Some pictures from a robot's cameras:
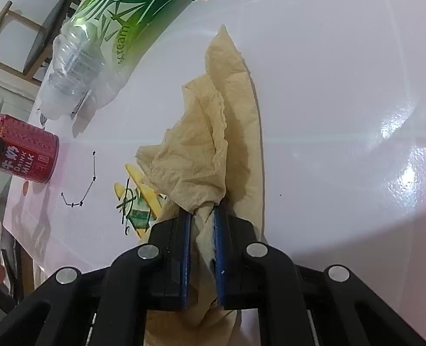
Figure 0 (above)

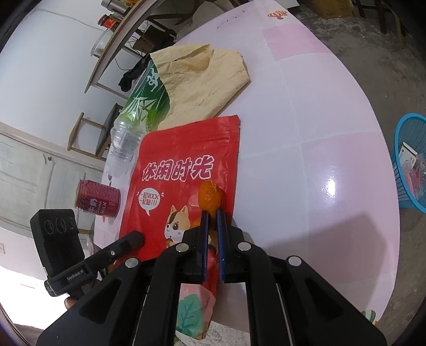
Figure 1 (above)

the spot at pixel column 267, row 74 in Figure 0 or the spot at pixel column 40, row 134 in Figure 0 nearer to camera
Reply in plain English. The spot at pixel column 267, row 74 in Figure 0 is in front.
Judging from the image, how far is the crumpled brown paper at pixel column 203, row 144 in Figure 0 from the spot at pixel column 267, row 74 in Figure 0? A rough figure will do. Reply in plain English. Close to 54 mm.
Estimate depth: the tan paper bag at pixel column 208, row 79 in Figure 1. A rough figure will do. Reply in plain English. Around 190 mm.
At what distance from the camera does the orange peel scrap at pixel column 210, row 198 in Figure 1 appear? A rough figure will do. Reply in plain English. That's 120 mm.
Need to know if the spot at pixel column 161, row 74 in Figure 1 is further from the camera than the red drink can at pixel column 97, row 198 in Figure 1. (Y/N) N
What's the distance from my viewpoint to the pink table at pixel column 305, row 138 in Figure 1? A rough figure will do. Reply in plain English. The depth is 103 mm.
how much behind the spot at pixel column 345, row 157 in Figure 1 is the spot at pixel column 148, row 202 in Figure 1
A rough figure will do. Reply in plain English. Just about 92 mm.
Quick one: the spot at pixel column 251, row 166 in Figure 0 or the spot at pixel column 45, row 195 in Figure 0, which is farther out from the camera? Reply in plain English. the spot at pixel column 45, row 195 in Figure 0
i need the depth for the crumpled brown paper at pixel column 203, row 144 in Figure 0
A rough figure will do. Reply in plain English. The camera is 117 mm from the crumpled brown paper at pixel column 203, row 144 in Figure 0.
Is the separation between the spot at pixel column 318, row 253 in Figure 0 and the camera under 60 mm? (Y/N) N
